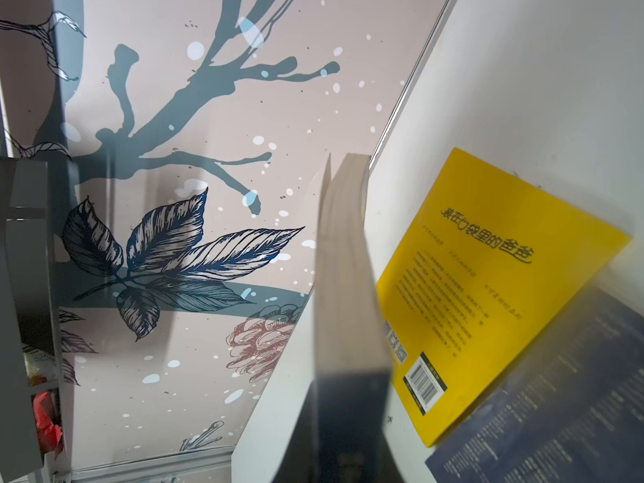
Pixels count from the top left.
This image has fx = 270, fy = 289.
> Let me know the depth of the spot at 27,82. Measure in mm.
297 mm.
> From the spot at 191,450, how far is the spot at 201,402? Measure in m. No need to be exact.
0.23 m.
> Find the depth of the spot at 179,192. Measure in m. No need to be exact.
0.40 m.
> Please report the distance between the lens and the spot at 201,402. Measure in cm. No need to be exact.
71 cm.
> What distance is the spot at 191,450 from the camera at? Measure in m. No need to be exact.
0.82 m.
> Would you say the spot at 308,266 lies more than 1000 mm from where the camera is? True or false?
False.
